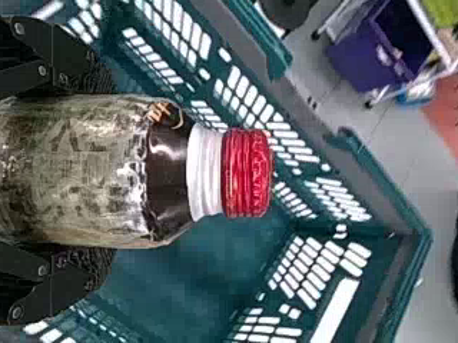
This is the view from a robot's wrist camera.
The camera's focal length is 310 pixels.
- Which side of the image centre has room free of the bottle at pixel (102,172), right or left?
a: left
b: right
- b
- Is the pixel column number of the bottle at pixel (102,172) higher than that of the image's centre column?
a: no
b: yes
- a
